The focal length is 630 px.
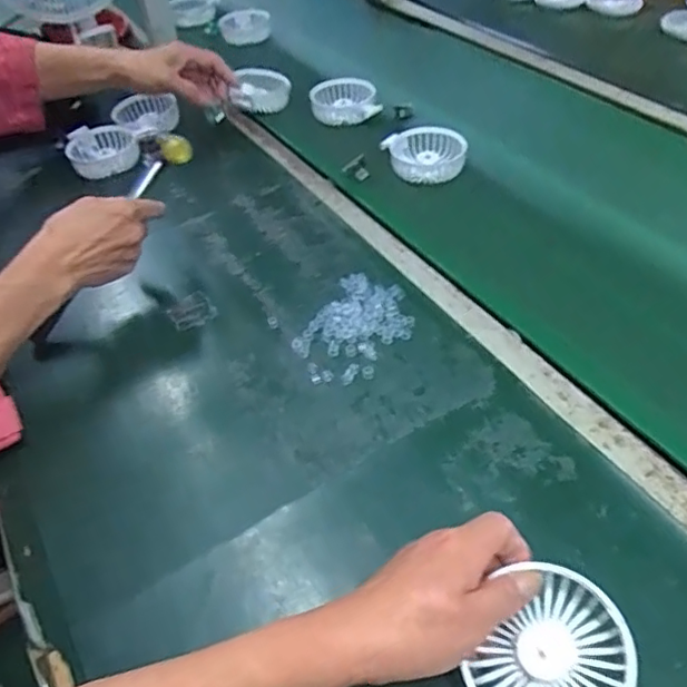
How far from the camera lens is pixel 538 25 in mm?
1087

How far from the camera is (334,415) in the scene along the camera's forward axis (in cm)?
52.2

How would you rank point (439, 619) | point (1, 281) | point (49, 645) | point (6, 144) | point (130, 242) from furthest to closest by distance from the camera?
point (6, 144)
point (130, 242)
point (1, 281)
point (49, 645)
point (439, 619)

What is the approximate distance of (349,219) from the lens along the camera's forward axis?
70.0 cm

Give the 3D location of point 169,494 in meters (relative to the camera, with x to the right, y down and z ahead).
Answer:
(-0.136, 0.118, 0.489)

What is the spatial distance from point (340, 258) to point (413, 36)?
1.921ft

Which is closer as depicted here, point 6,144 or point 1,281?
point 1,281

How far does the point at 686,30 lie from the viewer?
3.088 feet

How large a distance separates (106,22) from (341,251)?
24.71 inches

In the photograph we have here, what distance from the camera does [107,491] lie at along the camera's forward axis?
0.495 meters

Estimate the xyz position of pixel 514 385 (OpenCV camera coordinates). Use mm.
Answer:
(142, 35, 527)

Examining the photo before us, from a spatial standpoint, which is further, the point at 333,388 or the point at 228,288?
the point at 228,288

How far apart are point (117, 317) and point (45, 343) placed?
7.3 cm

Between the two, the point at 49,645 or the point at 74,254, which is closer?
the point at 49,645

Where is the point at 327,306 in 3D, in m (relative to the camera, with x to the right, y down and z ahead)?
(-0.015, -0.035, 0.601)

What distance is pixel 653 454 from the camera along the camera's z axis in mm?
480

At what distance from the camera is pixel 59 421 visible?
551 millimetres

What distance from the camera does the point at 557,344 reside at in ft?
2.178

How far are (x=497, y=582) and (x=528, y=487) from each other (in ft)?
0.387

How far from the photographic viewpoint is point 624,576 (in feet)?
1.377

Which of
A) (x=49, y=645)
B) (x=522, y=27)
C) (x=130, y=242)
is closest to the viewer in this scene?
(x=49, y=645)

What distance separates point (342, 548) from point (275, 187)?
1.508 feet

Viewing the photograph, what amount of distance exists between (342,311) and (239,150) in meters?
0.343
